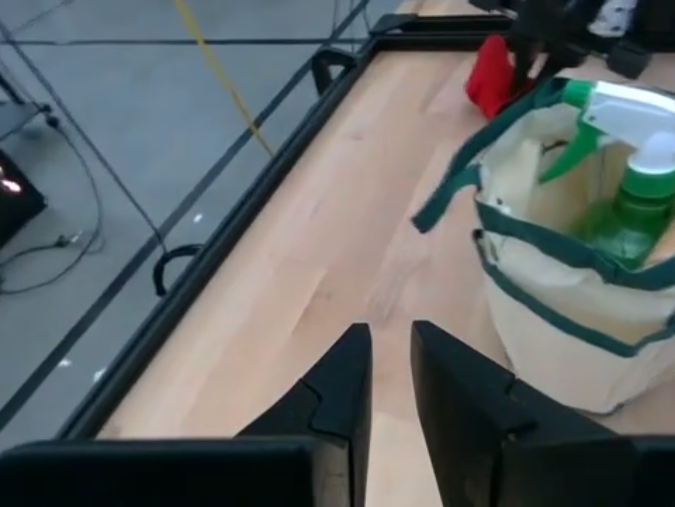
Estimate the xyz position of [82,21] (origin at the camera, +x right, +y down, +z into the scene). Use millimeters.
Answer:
(-2297, -2080, 4105)

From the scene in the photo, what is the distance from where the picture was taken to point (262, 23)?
3.229 metres

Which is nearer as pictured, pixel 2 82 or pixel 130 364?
pixel 130 364

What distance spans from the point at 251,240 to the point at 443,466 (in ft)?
1.401

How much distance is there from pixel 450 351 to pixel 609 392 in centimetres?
24.2

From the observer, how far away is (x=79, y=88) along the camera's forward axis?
3145 mm

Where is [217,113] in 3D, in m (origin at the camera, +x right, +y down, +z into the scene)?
(-0.658, -0.764, 2.502)

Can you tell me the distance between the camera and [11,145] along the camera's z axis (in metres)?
2.805

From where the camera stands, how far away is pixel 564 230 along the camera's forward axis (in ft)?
1.047

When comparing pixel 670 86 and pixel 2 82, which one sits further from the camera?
pixel 2 82

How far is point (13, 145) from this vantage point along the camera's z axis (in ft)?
9.185

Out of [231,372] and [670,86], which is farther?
[670,86]

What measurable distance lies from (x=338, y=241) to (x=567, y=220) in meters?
0.215

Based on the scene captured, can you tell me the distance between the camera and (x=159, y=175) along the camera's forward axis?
7.239 feet

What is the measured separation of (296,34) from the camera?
2981 millimetres

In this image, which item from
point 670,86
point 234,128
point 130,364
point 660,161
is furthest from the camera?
point 234,128

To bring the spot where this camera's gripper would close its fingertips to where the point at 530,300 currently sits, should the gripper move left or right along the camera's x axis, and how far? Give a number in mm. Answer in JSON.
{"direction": "right", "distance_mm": 96}

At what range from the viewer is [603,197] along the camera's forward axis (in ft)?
1.036

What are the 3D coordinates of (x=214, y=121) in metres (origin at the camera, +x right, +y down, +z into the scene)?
(-0.658, -0.702, 2.446)

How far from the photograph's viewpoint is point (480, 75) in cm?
53.0

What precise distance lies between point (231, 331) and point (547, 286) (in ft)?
0.911

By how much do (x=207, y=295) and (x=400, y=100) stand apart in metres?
0.359

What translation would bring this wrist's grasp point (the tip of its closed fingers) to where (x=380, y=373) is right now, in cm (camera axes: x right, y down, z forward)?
(2.2, 7.4, 24.7)

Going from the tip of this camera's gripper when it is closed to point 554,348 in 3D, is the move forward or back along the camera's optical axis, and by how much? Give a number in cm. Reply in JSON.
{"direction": "forward", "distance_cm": 15.2}

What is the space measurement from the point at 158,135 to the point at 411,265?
7.859 ft

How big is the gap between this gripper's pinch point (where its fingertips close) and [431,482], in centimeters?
23.4

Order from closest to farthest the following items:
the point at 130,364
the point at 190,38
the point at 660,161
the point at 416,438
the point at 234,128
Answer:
the point at 660,161 → the point at 416,438 → the point at 130,364 → the point at 234,128 → the point at 190,38
